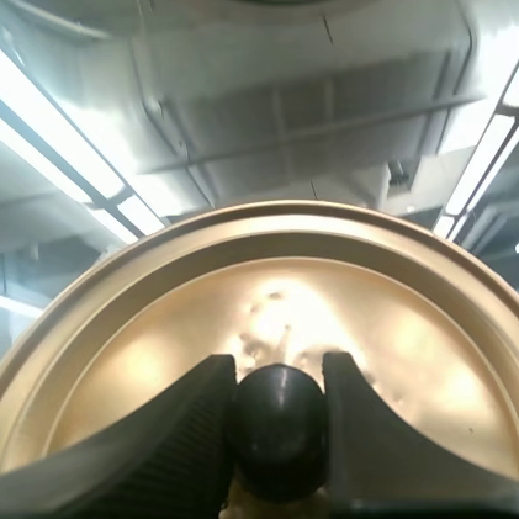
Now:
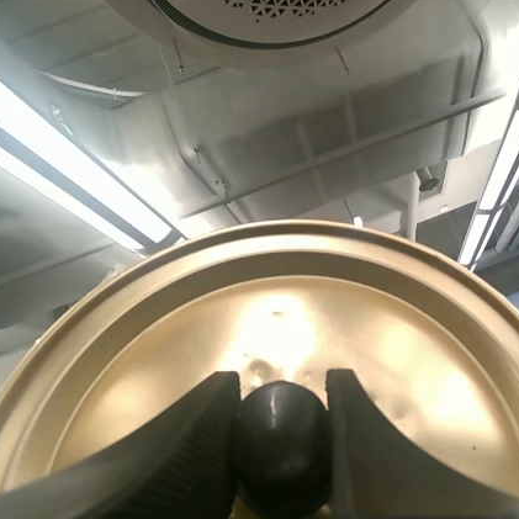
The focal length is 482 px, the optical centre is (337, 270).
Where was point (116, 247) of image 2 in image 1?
[62, 196]
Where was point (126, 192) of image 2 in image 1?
[78, 137]
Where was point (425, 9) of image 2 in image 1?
out of view
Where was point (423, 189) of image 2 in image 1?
[393, 184]
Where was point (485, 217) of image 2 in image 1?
[450, 221]
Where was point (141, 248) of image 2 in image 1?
[89, 202]
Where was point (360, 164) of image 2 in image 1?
[332, 147]
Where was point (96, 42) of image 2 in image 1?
out of view
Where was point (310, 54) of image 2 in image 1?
[294, 17]
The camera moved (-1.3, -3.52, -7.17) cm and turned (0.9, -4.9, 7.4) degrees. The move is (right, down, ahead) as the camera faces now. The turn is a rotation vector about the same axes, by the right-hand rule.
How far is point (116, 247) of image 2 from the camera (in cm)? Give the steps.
Match in image 1: (62, 196)
Lens distortion: small
Without the rotation = (62, 196) rotated by (-0.9, 4.9, -7.4) degrees = (108, 239)
Parallax in x = 108 - 116 = -8 px, too small to triangulate
Depth by eye ≈ 266.8 cm
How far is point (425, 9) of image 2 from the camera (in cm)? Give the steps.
Match in image 1: out of view, so can't triangulate
Depth by eye ≈ 203.1 cm
